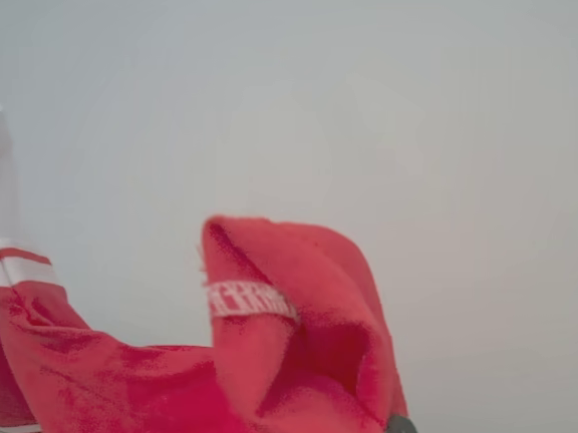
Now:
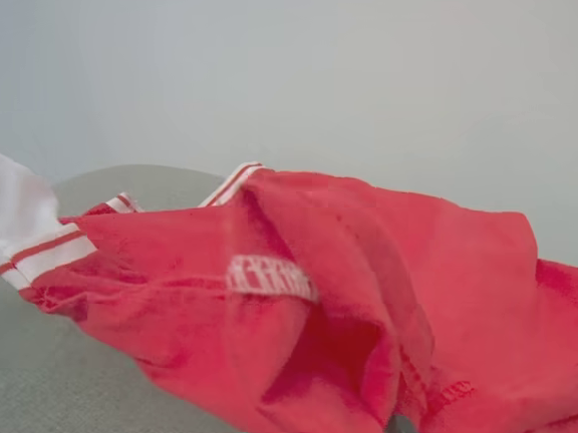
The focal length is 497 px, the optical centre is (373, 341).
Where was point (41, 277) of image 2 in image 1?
moved
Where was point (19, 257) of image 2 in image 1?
moved
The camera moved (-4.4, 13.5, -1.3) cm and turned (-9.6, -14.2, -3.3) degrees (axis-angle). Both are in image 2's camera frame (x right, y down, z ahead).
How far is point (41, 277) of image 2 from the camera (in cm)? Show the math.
Same point in image 1: it moved, so can't triangulate
Estimated depth ≈ 21.7 cm
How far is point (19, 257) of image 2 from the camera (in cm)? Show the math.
Same point in image 1: it moved, so can't triangulate
Estimated depth ≈ 22.0 cm
